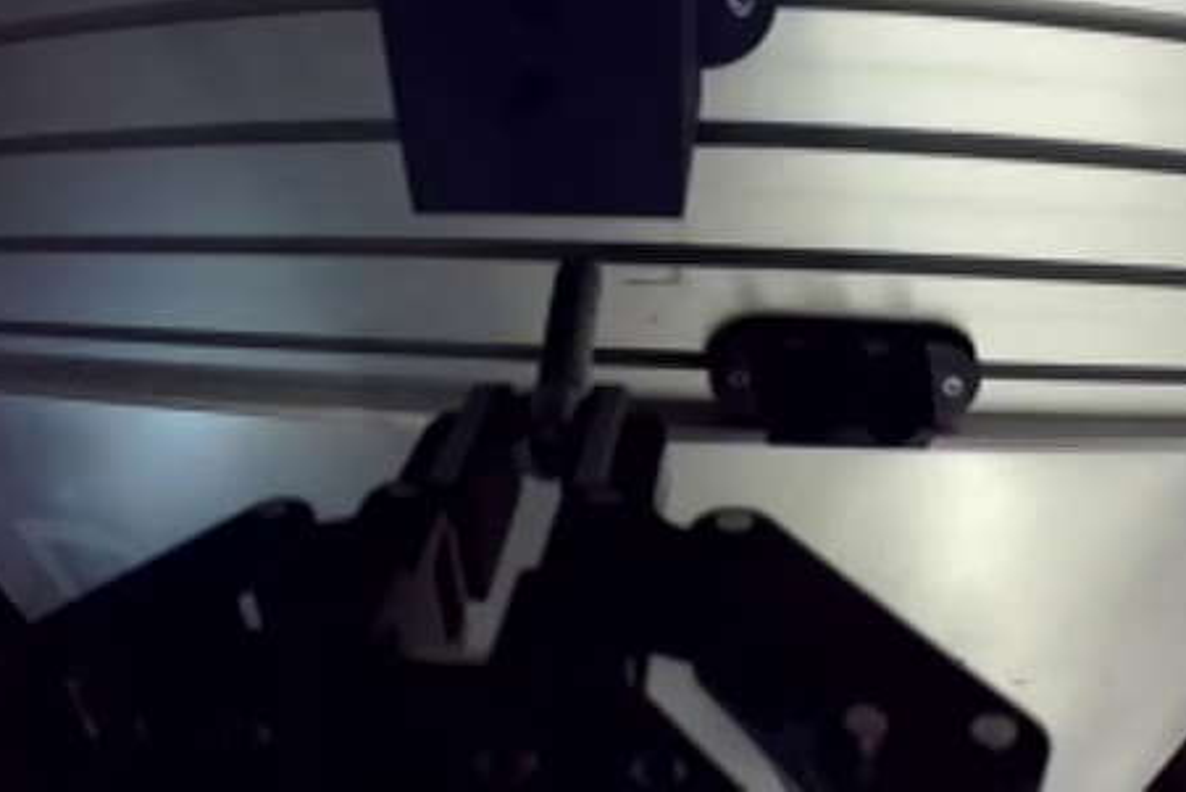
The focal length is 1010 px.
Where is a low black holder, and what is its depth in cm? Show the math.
Location: (840, 372)
Edges: (707, 375), (978, 386)
Apparent span = sqrt((978 - 707)**2 + (386 - 375)**2) = 271 px
True span ~ 10.4 cm
Depth = focal length * true span / apparent span = 1010 * 10.4 / 271 = 38.8 cm
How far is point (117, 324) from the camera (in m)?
0.396
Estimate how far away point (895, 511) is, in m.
0.427
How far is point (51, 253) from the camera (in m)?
0.366
